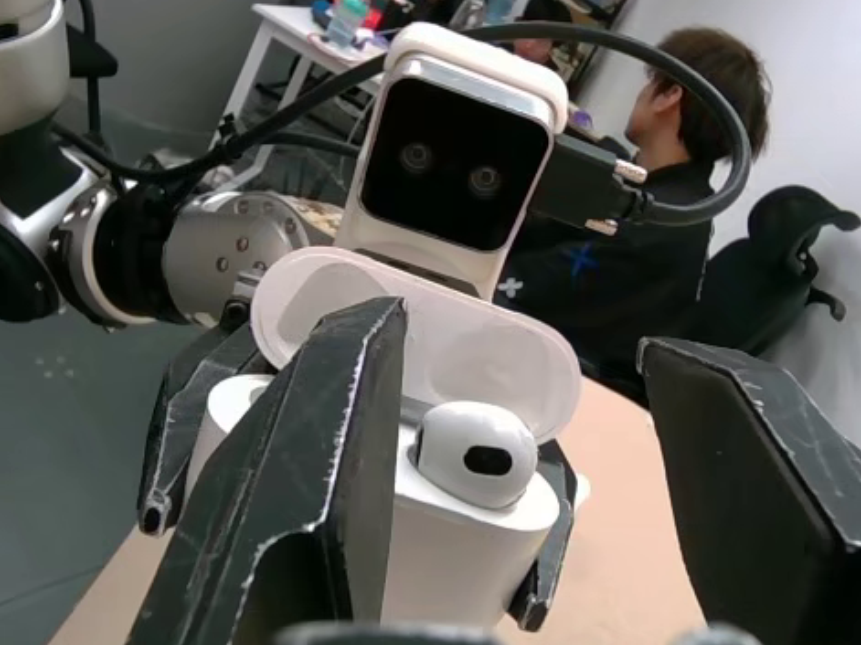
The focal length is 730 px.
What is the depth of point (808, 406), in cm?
7.1
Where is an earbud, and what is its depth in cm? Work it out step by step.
Location: (476, 452)
Edges: (421, 423), (530, 478)
Apparent size = sqrt((530 - 421)**2 + (478 - 423)**2) = 122 px
Real size ~ 1.8 cm
Depth = focal length * real size / apparent size = 730 * 1.8 / 122 = 10.8 cm
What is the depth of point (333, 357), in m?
0.07
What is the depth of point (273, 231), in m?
0.26
